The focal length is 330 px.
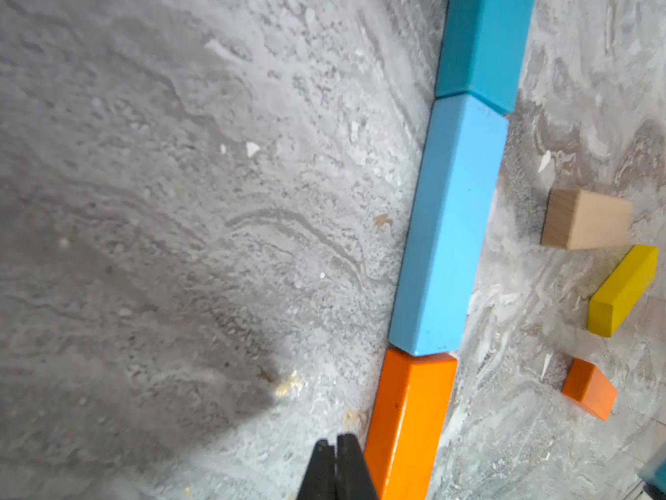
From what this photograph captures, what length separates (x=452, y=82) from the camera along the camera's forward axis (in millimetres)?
112

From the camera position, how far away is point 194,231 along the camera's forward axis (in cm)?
8.2

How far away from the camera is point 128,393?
80mm

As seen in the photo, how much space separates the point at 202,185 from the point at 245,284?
2.7 centimetres

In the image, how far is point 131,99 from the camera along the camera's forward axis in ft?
0.234

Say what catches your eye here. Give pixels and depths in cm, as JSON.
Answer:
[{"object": "orange bar", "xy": [409, 446], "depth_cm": 12.4}]

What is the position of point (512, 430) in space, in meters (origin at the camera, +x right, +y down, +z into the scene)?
(0.117, 0.110, 0.209)

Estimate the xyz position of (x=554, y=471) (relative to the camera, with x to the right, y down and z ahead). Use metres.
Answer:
(0.188, 0.176, 0.270)

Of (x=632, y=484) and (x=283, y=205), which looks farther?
(x=632, y=484)

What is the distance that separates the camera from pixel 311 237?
3.98 inches

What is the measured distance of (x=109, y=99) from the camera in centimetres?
6.9

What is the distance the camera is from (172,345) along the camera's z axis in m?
0.084

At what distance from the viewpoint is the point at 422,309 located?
0.380 ft

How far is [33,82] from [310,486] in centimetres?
9.4

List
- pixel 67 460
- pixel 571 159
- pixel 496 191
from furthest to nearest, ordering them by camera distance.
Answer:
1. pixel 571 159
2. pixel 496 191
3. pixel 67 460

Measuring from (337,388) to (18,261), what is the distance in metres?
0.094

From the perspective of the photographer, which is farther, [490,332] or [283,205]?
[490,332]

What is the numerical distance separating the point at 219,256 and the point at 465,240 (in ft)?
0.282
